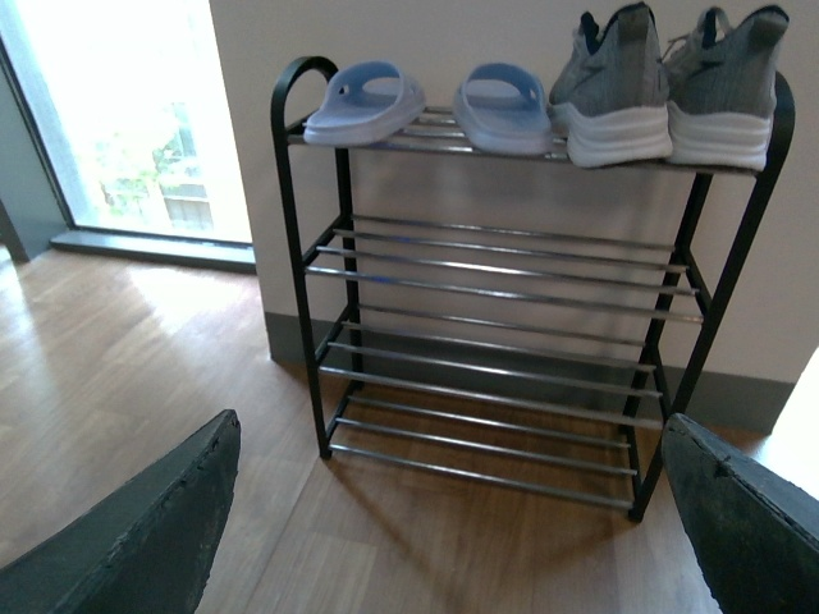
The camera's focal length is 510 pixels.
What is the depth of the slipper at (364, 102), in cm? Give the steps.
Real size ~ 13.5 cm
Opposite edges: (304, 133), (412, 79)
Size in the image = sqrt((412 - 304)**2 + (133 - 79)**2) = 121 px
Depth = focal length * real size / size in the image = 510 * 13.5 / 121 = 56.9 cm
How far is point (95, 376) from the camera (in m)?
1.158
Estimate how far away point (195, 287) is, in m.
1.485
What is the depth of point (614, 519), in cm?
79.7
